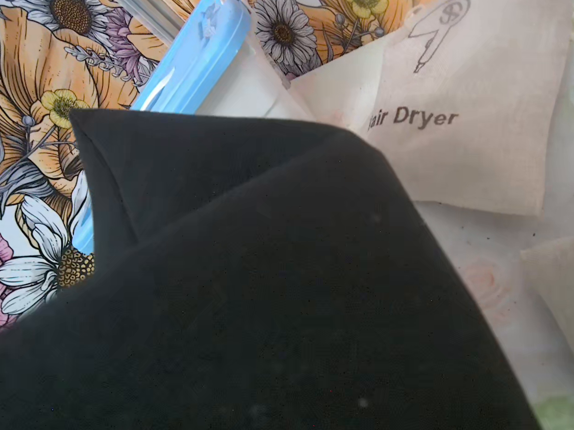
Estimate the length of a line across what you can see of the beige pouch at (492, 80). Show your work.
Physical size ≈ 13.4 cm
Endpoints: (383, 62), (557, 91)
Size in pixels = √((557 - 383)² + (91 - 62)²) = 176 px
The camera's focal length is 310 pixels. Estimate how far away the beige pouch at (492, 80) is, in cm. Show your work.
Depth = focal length × physical size / size in pixels = 310 × 13.4 / 176 = 23.6 cm
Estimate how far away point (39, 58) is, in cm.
46.5
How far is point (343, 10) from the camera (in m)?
0.452
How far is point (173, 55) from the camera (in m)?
0.402
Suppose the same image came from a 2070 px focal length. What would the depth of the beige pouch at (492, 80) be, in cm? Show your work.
Depth = focal length × physical size / size in pixels = 2070 × 13.4 / 176 = 157.6 cm
